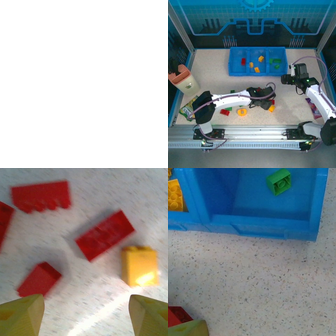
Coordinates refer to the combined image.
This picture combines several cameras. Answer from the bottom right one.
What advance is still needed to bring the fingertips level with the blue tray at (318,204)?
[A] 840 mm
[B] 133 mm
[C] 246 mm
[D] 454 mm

[B]

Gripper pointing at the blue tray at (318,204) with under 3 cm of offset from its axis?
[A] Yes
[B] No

[B]

